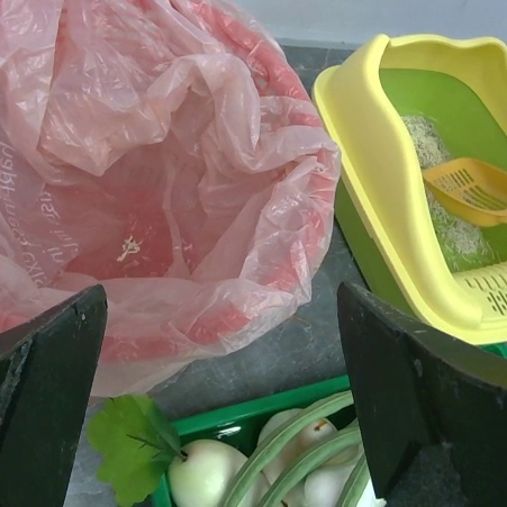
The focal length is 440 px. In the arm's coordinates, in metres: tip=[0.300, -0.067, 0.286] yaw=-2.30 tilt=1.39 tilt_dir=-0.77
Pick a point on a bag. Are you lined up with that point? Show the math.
Bag: at (73, 129)
Spot straight below the gripper: (192, 339)
Error right in the image ≈ -0.076 m
Error up in the image ≈ 0.147 m
Image right, in the arm's axes = (cos(yaw), sin(yaw)) = (cos(-2.30), sin(-2.30)) = (-0.666, -0.746)
Image up, in the arm's axes = (-sin(yaw), cos(yaw)) = (0.746, -0.666)
Move = error right * image right + error up * image up = -0.076 * (-0.666, -0.746) + 0.147 * (0.746, -0.666) = (0.160, -0.041) m
Target = tip + move = (0.300, -0.067) + (0.160, -0.041) = (0.460, -0.108) m
Length of the move = sqrt(0.160^2 + (-0.041)^2) = 0.165 m
Lined up (within 0.02 m)? 0.165 >= 0.02, so no
